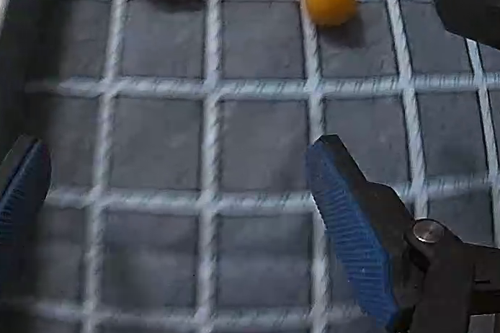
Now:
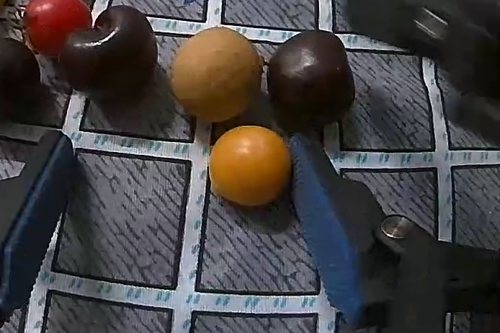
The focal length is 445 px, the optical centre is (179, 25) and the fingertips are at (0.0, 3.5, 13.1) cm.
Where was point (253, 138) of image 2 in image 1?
out of view
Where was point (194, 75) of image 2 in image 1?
out of view
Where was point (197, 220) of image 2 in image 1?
[312, 34]
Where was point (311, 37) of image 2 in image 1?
out of view
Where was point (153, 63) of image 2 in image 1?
out of view
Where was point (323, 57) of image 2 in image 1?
out of view
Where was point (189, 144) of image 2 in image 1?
out of view
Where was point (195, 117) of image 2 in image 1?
out of view
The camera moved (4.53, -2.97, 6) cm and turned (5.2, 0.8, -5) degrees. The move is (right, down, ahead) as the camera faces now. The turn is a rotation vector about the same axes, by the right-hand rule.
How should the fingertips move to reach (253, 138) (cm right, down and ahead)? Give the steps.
Match in image 1: out of view, so can't triangulate
Depth ~ 11.1 cm
Right of the camera = (x - centre x) * depth / focal length = (253 - 179) * 11.1 / 445 = 1.8 cm
Down from the camera = (y - centre y) * depth / focal length = (138 - 25) * 11.1 / 445 = 2.8 cm
Offset = (right, down, depth) - fingertips = (1.8, 2.8, 11.1) - (0.0, 3.5, 13.1) = (1.8, -0.7, -2.0) cm
Would closing now pinch that exact spot? maybe
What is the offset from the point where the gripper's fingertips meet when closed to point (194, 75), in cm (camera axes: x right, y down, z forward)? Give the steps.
Match in image 1: out of view, so can't triangulate
Depth ~ 11.8 cm
Right of the camera = (x - centre x) * depth / focal length = (194 - 179) * 11.8 / 445 = 0.4 cm
Down from the camera = (y - centre y) * depth / focal length = (75 - 25) * 11.8 / 445 = 1.3 cm
Offset = (right, down, depth) - fingertips = (0.4, 1.3, 11.8) - (0.0, 3.5, 13.1) = (0.4, -2.2, -1.3) cm
Would closing now pinch that exact spot? no
